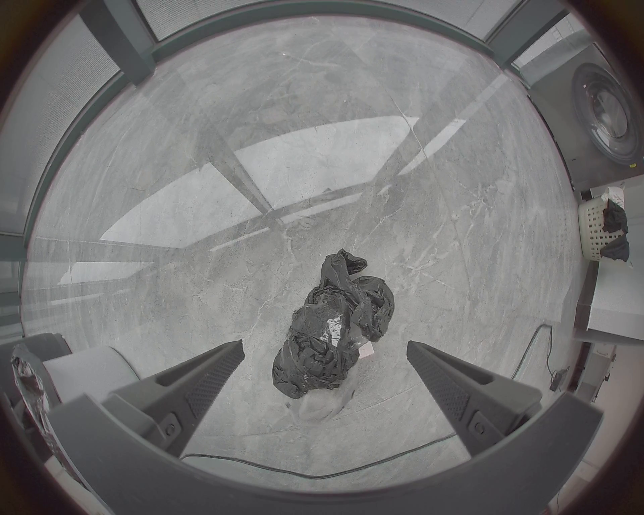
How far away from the viewer does the spot at [215, 311] sit? [millimeters] Just the number. 197
Would you say the spot at [211, 366] is behind the spot at [271, 402], depth-wise, from the camera's view? (yes/no) No.
If I drew a straight line from the spot at [172, 295] to the spot at [215, 311], how long would it be? [millimeters] Just the number. 73
Could you estimate how far the spot at [172, 295] is from the camera? [millimeters] Just the number. 193
please estimate depth for the spot at [224, 302]
[millimeters] Just the number. 198
What's the camera's distance to the spot at [458, 175]? [millimeters] Just the number. 223
From the viewpoint of this shot, is the spot at [166, 242] under 390 mm away? (yes/no) Yes.
